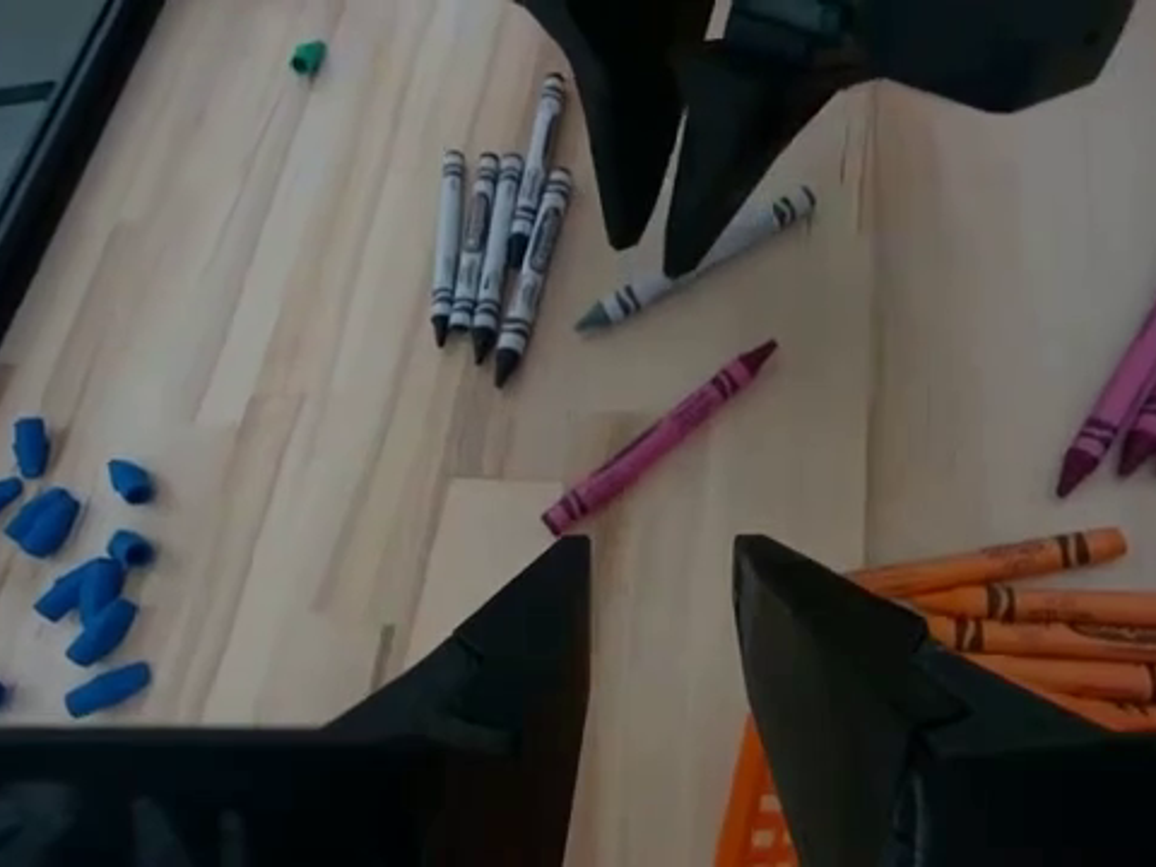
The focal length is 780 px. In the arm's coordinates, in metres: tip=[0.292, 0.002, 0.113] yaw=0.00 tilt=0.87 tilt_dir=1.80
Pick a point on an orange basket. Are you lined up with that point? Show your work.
Orange basket: pixel (757, 805)
Going straight down, the gripper lands at: (759, 710)
Gap right in the image ≈ -0.003 m
Gap up in the image ≈ -0.023 m
Image right, in the arm's axes = (cos(yaw), sin(yaw)) = (cos(0.00), sin(0.00)) = (1.000, 0.000)
Image up, in the arm's axes = (-sin(yaw), cos(yaw)) = (0.000, 1.000)
Move = gap right × image right + gap up × image up = -0.003 × (1.000, 0.000) + (-0.023) × (0.000, 1.000) = (-0.003, -0.023) m
Goal = tip + move = (0.292, 0.002) + (-0.003, -0.023) = (0.289, -0.021) m
Distance to move = √((-0.003)² + (-0.023)²) = 0.023 m
Lined up (within 0.02 m)? 0.023 ≥ 0.02, so no
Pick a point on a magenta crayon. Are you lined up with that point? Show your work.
Magenta crayon: pixel (704, 400)
Going straight down, the gripper lands at: (759, 710)
Gap right in the image ≈ -0.008 m
Gap up in the image ≈ 0.091 m
Image right, in the arm's axes = (cos(yaw), sin(yaw)) = (cos(0.00), sin(0.00)) = (1.000, 0.000)
Image up, in the arm's axes = (-sin(yaw), cos(yaw)) = (0.000, 1.000)
Move = gap right × image right + gap up × image up = -0.008 × (1.000, 0.000) + 0.091 × (0.000, 1.000) = (-0.008, 0.091) m
Goal = tip + move = (0.292, 0.002) + (-0.008, 0.091) = (0.284, 0.093) m
Distance to move = √((-0.008)² + 0.091²) = 0.091 m
Lined up (within 0.02 m)? 0.091 ≥ 0.02, so no
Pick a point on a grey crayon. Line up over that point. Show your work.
Grey crayon: pixel (762, 220)
Going straight down, the gripper lands at: (759, 710)
Gap right in the image ≈ 0.017 m
Gap up in the image ≈ 0.158 m
Image right, in the arm's axes = (cos(yaw), sin(yaw)) = (cos(0.00), sin(0.00)) = (1.000, 0.000)
Image up, in the arm's axes = (-sin(yaw), cos(yaw)) = (0.000, 1.000)
Move = gap right × image right + gap up × image up = 0.017 × (1.000, 0.000) + 0.158 × (0.000, 1.000) = (0.017, 0.158) m
Goal = tip + move = (0.292, 0.002) + (0.017, 0.158) = (0.309, 0.160) m
Distance to move = √(0.017² + 0.158²) = 0.159 m
Lined up before the move (within 0.02 m)? 0.159 ≥ 0.02, so no
